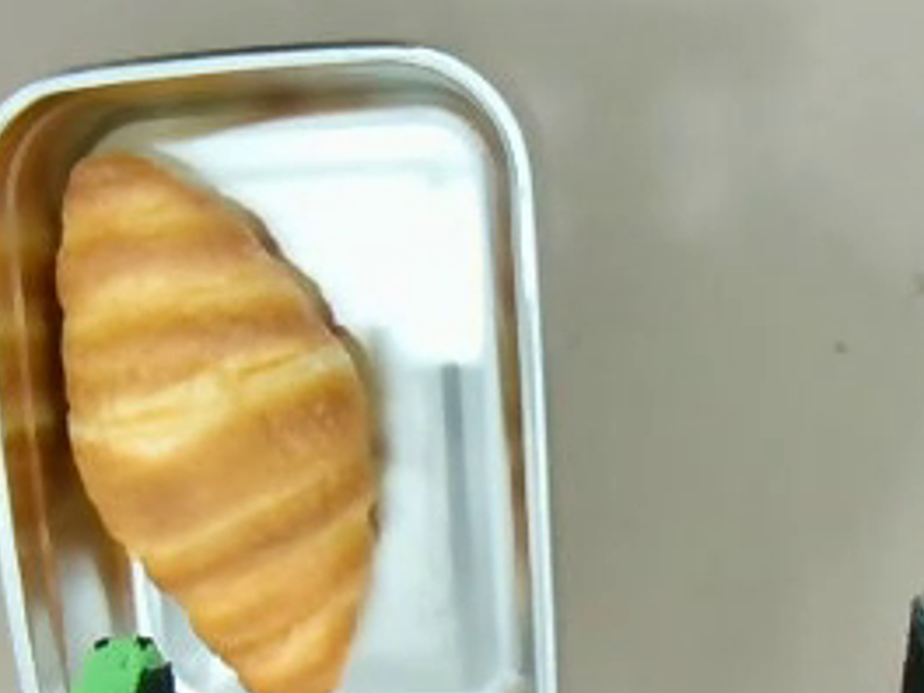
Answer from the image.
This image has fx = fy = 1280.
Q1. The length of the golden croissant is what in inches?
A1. 4.7 inches

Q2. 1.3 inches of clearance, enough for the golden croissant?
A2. no

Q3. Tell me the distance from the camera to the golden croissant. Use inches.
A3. 10.9 inches

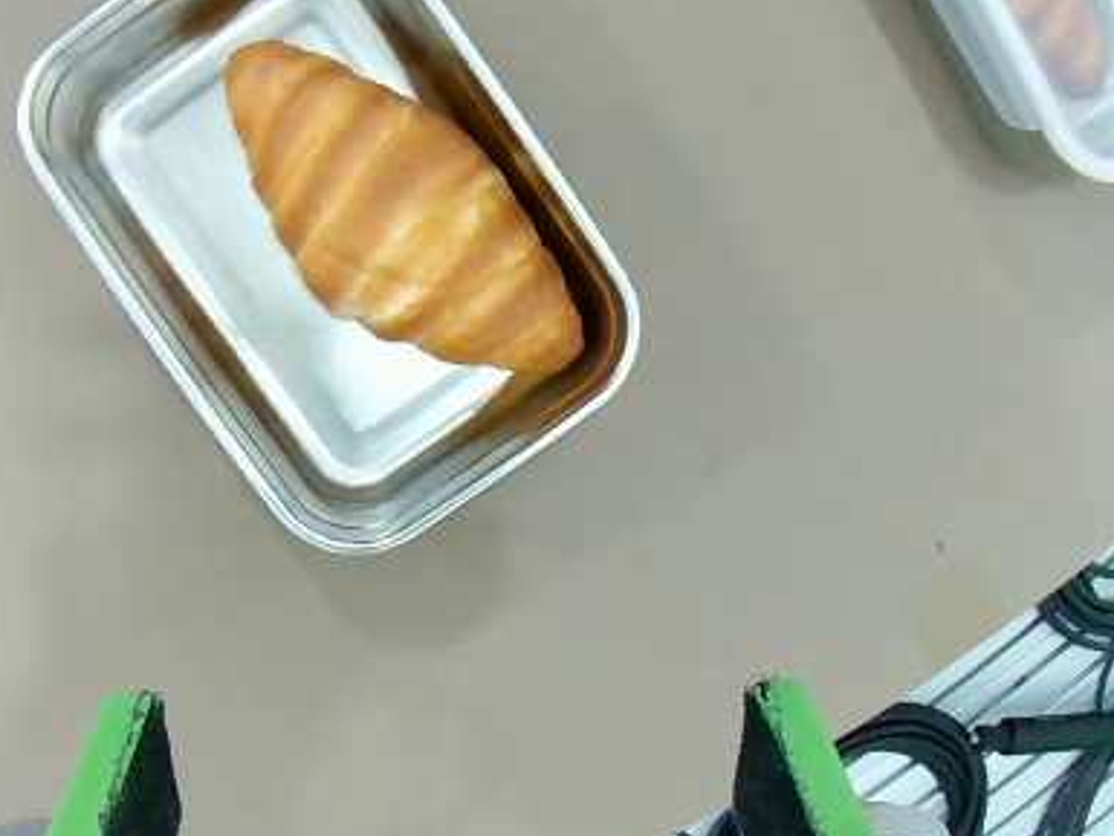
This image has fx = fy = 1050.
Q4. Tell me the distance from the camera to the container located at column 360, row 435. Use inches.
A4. 14.4 inches

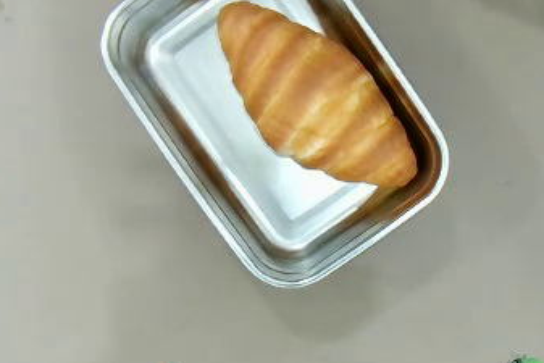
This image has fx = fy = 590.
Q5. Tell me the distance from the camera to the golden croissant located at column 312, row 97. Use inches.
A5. 12.2 inches

